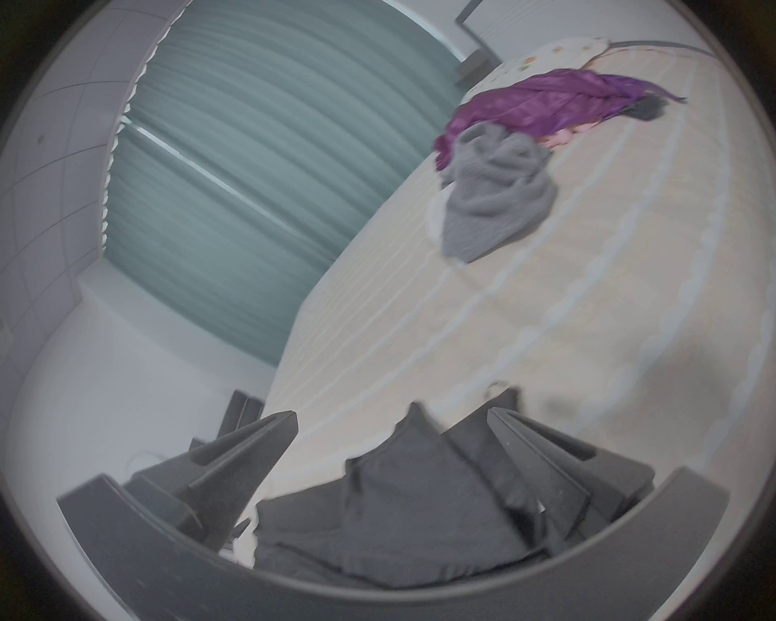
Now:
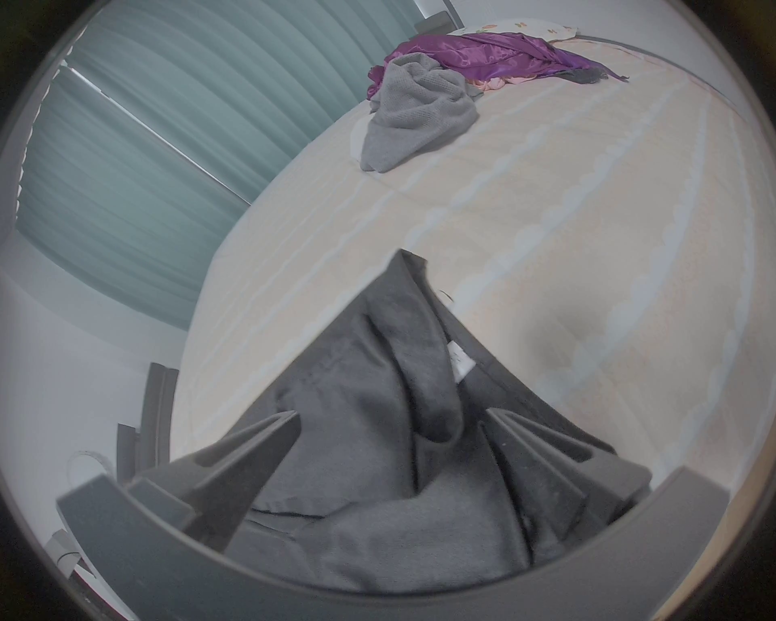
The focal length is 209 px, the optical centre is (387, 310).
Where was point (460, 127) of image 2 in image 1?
[543, 211]
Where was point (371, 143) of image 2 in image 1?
[451, 231]
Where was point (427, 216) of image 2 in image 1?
[519, 335]
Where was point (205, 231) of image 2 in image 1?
[291, 282]
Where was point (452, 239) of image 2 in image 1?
[545, 372]
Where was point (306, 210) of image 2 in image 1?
[390, 291]
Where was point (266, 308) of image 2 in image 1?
[355, 392]
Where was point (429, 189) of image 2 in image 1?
[519, 297]
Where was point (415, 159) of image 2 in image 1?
[500, 252]
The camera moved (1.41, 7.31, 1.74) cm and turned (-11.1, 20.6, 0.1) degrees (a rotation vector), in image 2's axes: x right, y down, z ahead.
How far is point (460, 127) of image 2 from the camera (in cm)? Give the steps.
In image 1: (543, 211)
Lens distortion: too large to triangulate
Depth ≈ 19.7 cm
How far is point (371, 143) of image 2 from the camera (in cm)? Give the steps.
In image 1: (451, 231)
Lens distortion: too large to triangulate
Depth ≈ 25.3 cm
